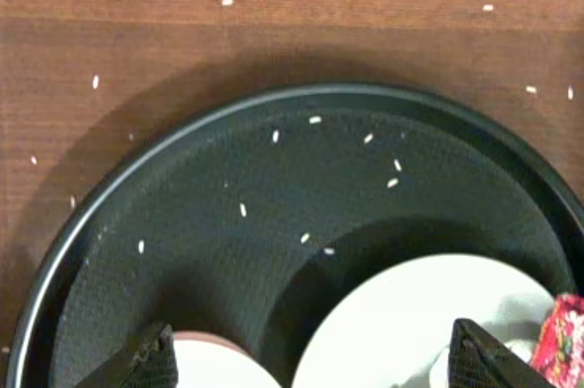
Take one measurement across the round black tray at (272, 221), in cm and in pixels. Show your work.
Physical size ≈ 30.6 cm
Edge pixels: (26, 306), (553, 170)
Size in the image = √((553 - 26)² + (306 - 170)²) = 544 px
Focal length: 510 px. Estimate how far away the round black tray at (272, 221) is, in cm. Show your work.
Distance from the camera = focal length · physical size / size in the image = 510 · 30.6 / 544 = 28.7 cm
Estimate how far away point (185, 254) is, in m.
0.293
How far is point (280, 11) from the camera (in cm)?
30.4
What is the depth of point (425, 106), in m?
0.298
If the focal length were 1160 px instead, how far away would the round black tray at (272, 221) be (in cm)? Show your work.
Distance from the camera = focal length · physical size / size in the image = 1160 · 30.6 / 544 = 65.2 cm
